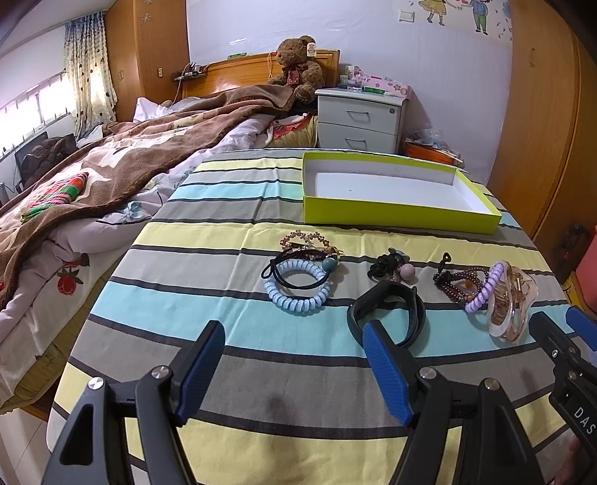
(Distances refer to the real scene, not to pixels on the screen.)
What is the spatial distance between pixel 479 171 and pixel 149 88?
2.554 m

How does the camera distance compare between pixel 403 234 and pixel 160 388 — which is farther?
pixel 403 234

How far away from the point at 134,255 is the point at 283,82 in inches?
51.81

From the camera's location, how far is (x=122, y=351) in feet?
0.470

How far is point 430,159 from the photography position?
1116 millimetres

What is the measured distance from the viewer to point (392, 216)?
256 mm

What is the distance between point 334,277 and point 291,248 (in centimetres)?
5.2

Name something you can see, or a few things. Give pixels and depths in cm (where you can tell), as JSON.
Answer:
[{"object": "light blue coil tie", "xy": [296, 290]}, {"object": "brown blanket", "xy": [120, 163], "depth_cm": 61.9}, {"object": "lime green box", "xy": [394, 190], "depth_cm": 33.1}, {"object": "black wristband", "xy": [388, 310], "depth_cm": 18.1}, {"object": "gold flower clip", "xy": [304, 241], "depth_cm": 23.3}]

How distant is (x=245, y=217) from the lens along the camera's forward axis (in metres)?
0.278

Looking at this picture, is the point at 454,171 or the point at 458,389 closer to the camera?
the point at 458,389

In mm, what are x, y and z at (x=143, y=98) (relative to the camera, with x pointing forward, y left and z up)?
(1433, 1268, 1235)

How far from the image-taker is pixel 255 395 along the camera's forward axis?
130 millimetres

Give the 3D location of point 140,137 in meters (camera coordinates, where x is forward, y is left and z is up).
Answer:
(1.059, 0.887, 0.619)

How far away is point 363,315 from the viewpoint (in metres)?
0.173

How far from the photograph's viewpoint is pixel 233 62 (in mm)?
1428

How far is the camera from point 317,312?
181mm

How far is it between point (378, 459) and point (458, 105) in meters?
1.593

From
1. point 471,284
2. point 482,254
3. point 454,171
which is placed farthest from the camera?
point 454,171
